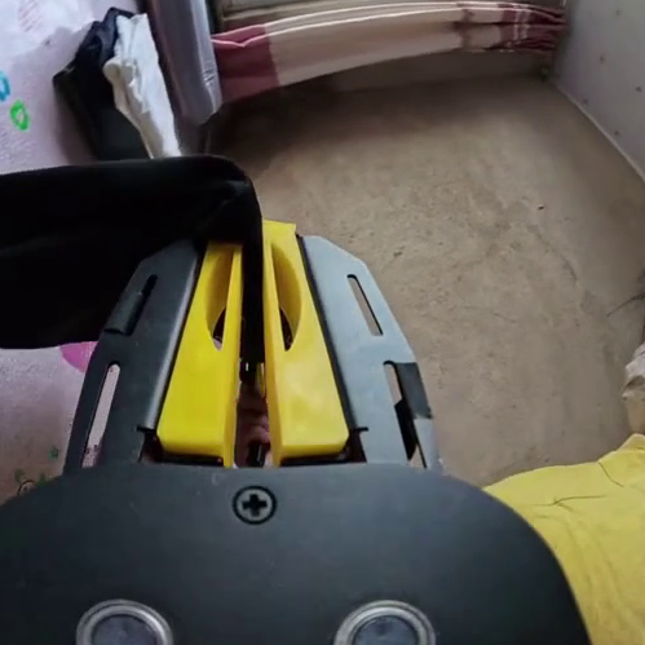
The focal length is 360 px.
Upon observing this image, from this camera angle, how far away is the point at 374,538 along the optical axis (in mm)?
53

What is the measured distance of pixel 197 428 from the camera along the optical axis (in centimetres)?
6.8

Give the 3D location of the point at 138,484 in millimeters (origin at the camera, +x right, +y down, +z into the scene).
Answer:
(-28, 28, 53)

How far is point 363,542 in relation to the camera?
0.173 ft

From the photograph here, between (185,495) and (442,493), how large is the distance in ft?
0.134

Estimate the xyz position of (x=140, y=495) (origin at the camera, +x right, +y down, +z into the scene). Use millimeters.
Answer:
(-27, 29, 51)

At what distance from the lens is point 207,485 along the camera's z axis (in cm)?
5.5

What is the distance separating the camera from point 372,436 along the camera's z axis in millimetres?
72

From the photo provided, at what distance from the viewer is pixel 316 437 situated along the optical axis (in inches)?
2.81

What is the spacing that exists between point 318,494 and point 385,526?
0.039 feet

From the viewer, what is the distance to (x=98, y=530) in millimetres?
46

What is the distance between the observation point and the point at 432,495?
58 mm

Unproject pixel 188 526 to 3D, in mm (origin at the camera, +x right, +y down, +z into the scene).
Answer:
(-19, 32, 50)

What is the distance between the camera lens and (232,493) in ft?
0.180
